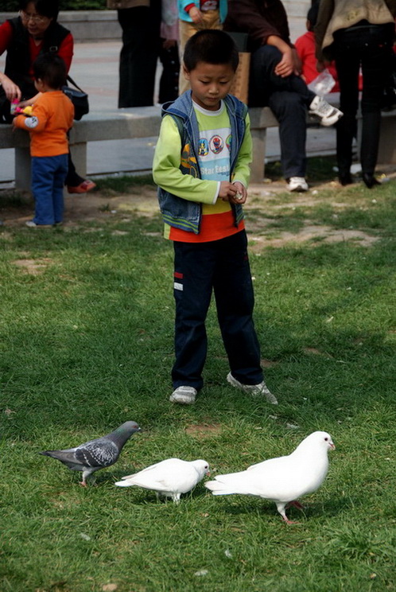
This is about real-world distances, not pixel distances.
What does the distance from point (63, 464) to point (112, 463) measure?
278mm

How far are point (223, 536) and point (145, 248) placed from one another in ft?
12.6

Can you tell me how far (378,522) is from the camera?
3.29 m

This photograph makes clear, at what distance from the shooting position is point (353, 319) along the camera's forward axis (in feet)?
17.9

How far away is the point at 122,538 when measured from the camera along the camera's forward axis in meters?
3.18

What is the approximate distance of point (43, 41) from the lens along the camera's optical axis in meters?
7.75

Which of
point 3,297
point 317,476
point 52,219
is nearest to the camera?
point 317,476

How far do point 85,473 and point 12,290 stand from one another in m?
2.58

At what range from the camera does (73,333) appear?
5.14 m

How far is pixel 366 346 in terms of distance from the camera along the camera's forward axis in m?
5.08

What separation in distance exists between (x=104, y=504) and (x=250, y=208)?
16.8 ft

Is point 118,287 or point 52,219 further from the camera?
point 52,219

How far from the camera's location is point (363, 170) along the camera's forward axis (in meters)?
8.95

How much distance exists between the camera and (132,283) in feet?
19.8

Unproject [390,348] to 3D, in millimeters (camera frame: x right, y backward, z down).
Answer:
(1067, -5047, 288)

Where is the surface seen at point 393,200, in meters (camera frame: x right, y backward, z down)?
(1.82, -8.52, -0.89)

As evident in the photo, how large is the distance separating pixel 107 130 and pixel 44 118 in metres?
1.17

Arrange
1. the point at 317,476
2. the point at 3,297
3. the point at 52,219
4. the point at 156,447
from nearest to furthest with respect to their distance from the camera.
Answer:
the point at 317,476 → the point at 156,447 → the point at 3,297 → the point at 52,219

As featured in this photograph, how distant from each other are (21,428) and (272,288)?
2471 mm

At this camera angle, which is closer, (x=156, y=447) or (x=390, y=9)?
(x=156, y=447)

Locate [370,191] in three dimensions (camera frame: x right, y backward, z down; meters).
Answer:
(1.68, -8.91, -1.02)

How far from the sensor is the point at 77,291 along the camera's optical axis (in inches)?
231

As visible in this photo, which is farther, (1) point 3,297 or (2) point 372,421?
(1) point 3,297
